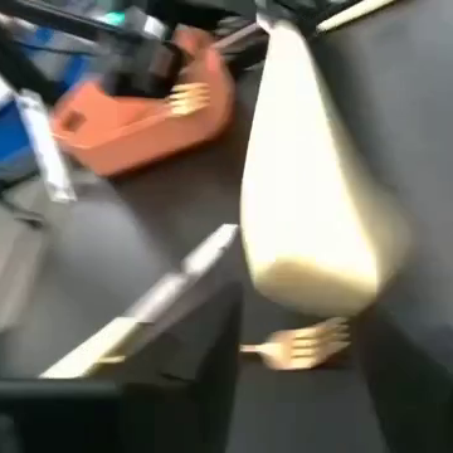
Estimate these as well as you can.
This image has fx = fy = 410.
Query: How far in front of the tool tip does the gold fork seen at (296, 350) sit along the approach axis, ignoring sideways offset? I need it in centimeters.
Result: 10.0
Query: Check the wrist cam and decide if the hand goes up or down to aim at the gold fork seen at (296, 350).
Result: down
